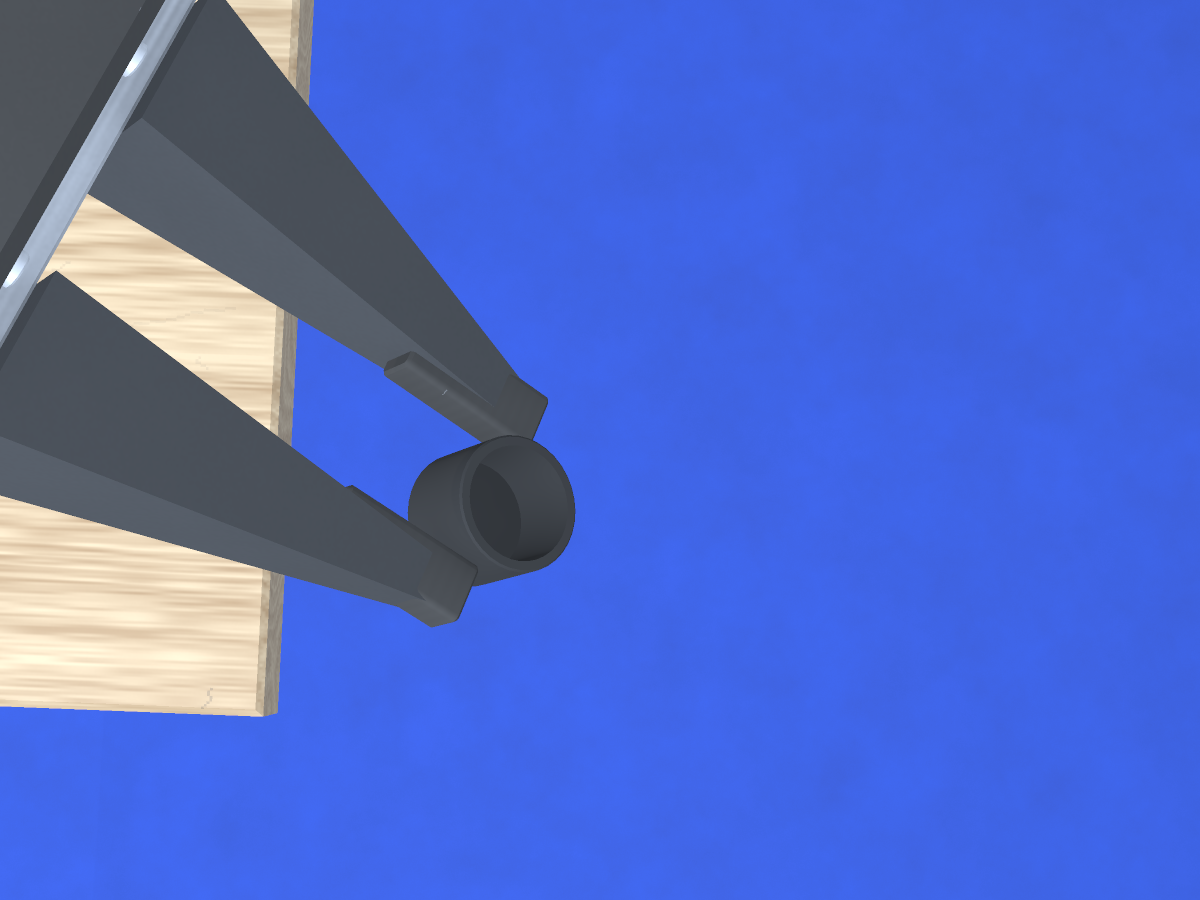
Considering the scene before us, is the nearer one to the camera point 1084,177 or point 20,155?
point 20,155

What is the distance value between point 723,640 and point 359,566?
1255 millimetres

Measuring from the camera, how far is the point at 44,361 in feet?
0.869

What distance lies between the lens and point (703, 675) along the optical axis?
1.536 meters

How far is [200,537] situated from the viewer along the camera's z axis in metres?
0.288

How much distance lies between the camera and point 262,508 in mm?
285

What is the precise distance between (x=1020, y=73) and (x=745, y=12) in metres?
0.206

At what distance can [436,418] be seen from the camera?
155.3 centimetres

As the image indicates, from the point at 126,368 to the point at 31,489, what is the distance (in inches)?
0.85

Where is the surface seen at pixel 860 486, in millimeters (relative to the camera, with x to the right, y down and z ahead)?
(188, 26, 1546)

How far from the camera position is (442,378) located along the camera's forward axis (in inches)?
12.22

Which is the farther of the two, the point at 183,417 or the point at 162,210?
the point at 162,210

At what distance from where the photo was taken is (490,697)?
1536 mm

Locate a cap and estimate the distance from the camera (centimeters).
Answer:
(497, 506), 32.2 centimeters

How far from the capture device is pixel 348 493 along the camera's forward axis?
295 mm

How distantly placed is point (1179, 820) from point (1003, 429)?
0.998 feet

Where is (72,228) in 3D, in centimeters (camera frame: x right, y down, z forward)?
(-15.2, -6.4, 61.7)

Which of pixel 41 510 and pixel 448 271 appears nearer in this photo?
pixel 41 510
